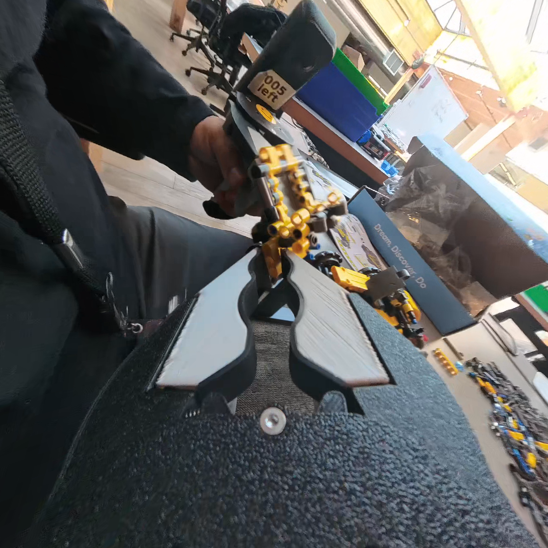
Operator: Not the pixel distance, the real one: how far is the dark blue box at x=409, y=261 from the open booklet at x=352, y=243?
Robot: about 11.5 cm
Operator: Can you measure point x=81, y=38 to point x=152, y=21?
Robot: about 459.4 cm
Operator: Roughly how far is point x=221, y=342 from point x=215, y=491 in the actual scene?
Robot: about 3.8 cm
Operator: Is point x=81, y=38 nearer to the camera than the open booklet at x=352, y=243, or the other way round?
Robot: point x=81, y=38
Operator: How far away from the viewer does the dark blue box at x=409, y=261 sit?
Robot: about 42.5 cm
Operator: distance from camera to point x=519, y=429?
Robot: about 33.8 cm
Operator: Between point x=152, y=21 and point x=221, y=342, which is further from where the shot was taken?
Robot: point x=152, y=21
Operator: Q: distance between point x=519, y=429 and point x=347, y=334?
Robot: about 47.3 cm
